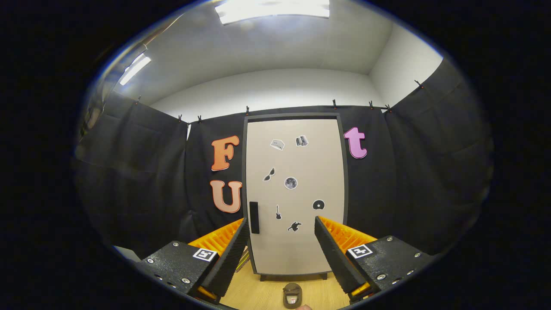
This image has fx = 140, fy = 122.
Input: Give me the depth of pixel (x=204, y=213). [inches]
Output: 38.8 in.
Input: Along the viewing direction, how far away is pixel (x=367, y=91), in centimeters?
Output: 128.9 cm.
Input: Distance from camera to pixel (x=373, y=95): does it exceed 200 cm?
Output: No.
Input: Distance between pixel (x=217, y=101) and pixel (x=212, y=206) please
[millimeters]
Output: 1366 mm.
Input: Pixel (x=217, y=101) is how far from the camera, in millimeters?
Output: 1481 mm.
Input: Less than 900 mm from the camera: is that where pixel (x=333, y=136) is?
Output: Yes.
